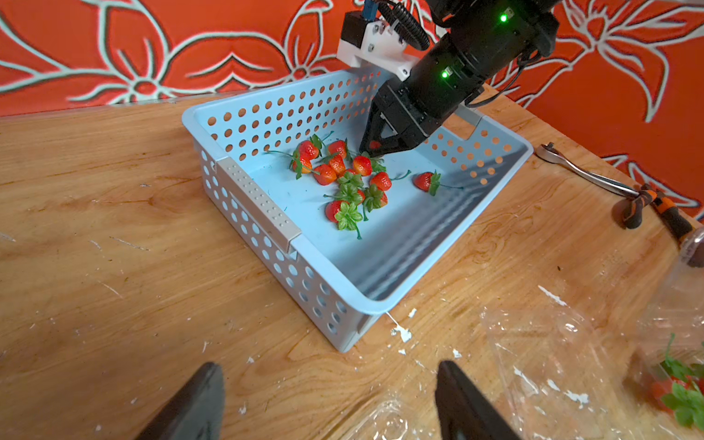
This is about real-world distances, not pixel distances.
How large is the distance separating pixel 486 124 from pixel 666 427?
0.939ft

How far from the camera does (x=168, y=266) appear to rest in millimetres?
240

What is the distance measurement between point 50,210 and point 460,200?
0.408 meters

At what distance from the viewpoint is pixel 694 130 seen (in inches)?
21.29

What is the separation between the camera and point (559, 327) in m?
0.308

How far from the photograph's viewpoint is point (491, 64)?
0.271 m

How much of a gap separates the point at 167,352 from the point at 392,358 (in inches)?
6.26

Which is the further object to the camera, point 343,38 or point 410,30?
point 343,38

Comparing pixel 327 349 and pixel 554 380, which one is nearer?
pixel 327 349

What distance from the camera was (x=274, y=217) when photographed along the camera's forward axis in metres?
0.193

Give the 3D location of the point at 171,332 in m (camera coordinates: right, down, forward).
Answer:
(-0.126, 0.073, 0.211)

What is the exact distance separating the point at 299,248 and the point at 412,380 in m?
0.132

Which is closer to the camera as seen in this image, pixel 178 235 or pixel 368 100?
pixel 178 235

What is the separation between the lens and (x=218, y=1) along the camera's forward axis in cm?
36.2

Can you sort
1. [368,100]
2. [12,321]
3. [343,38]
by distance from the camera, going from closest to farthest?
[12,321] < [343,38] < [368,100]

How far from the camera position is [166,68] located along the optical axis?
0.373 m

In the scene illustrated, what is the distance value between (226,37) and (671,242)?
64.9 cm

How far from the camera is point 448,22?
277 mm

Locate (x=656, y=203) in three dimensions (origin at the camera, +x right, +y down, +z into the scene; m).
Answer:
(0.454, -0.025, 0.503)

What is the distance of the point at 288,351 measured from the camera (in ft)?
0.743

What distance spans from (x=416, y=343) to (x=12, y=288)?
292 mm

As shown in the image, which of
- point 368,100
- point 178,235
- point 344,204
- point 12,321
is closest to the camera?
point 12,321

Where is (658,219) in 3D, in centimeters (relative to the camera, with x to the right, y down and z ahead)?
(44.0, -0.3, 48.6)
